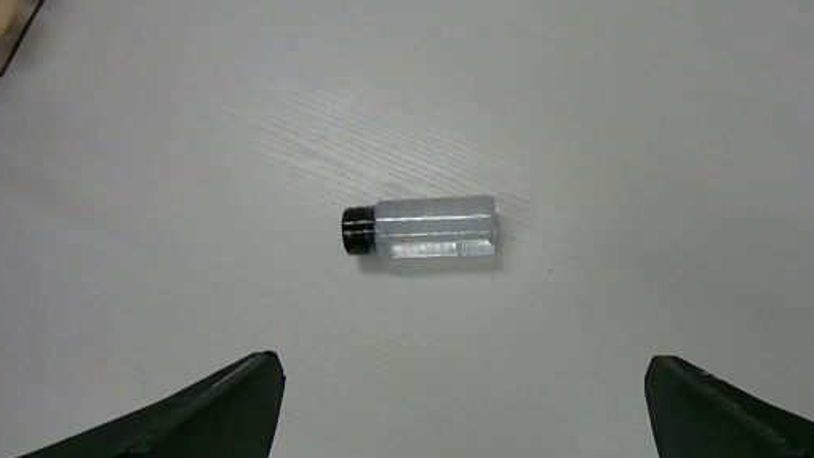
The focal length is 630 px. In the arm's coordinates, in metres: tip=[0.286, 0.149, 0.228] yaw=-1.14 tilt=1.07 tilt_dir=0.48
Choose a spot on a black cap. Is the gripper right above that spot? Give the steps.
Black cap: pixel (359, 231)
Going straight down, the gripper lands at: (503, 395)
Gap right in the picture: about -0.081 m
Gap up in the picture: about 0.094 m
Picture right, in the arm's axes = (cos(yaw), sin(yaw)) = (cos(-1.14), sin(-1.14)) = (0.418, -0.909)
Picture up, in the arm's axes = (-sin(yaw), cos(yaw)) = (0.909, 0.418)
Move = gap right * picture right + gap up * picture up = -0.081 * (0.418, -0.909) + 0.094 * (0.909, 0.418) = (0.052, 0.113) m
New position = tip + move = (0.286, 0.149) + (0.052, 0.113) = (0.338, 0.262) m
Distance to move = sqrt(0.052^2 + 0.113^2) = 0.124 m
Lined up (within 0.02 m)? 0.124 >= 0.02, so no
